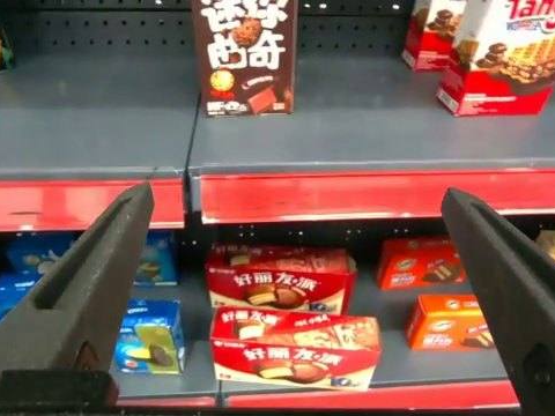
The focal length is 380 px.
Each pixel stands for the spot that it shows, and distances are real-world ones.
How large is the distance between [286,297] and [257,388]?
0.147 metres

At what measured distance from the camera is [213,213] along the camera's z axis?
0.973 feet

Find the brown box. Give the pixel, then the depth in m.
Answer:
[246,52], 0.328 m

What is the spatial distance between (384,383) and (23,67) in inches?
25.80

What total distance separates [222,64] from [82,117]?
0.488ft

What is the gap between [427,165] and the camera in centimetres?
31.3

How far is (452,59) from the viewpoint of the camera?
380 millimetres

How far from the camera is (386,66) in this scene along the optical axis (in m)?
0.483

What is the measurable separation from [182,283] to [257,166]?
0.459 m

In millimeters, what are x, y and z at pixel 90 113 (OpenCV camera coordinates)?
(-183, -93, 367)

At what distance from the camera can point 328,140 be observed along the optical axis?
0.334 m

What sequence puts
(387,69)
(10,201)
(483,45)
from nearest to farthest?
(10,201), (483,45), (387,69)

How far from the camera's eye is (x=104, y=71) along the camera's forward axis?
453 millimetres

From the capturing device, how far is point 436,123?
37.0 centimetres

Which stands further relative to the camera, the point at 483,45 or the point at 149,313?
the point at 149,313

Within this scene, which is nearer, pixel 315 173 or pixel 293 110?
pixel 315 173

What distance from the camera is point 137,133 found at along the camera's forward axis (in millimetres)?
338

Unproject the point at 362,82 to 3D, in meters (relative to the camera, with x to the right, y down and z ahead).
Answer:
(0.099, -0.147, 0.442)
